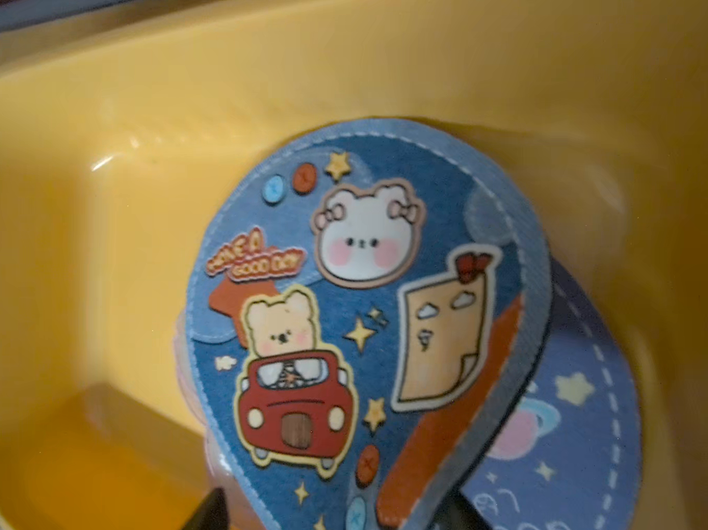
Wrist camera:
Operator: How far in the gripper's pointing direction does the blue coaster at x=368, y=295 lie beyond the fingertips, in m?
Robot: 0.073 metres
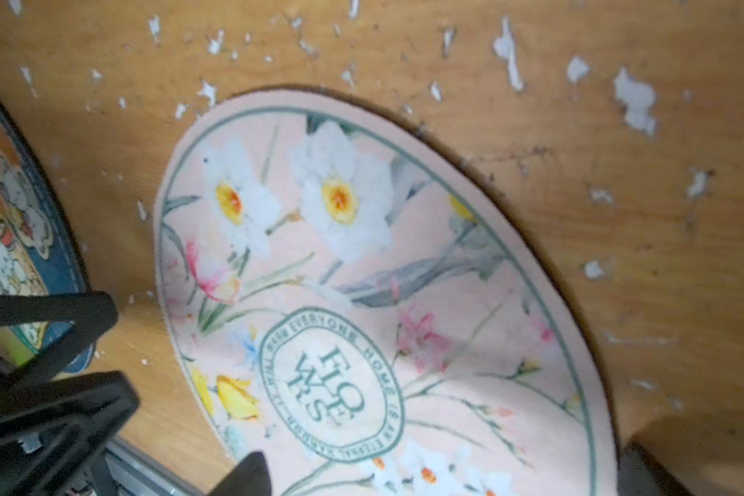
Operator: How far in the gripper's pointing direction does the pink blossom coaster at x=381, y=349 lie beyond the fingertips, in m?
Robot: 0.030 metres
